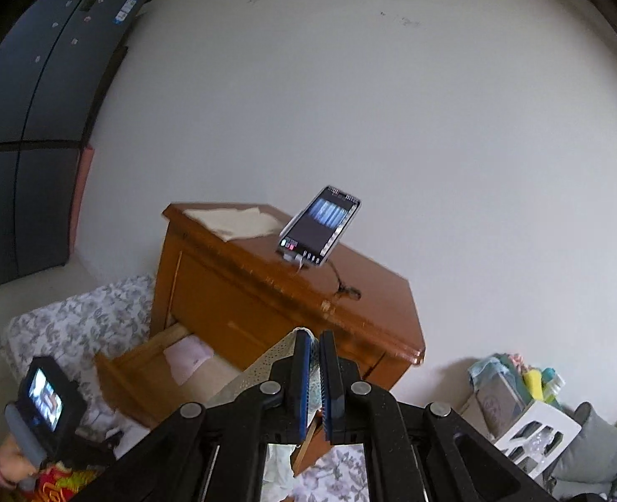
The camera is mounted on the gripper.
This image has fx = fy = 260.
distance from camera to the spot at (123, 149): 0.980 meters
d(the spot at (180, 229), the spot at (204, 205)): 0.081 meters
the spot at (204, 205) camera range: 0.472 meters
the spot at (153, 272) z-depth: 1.010 meters
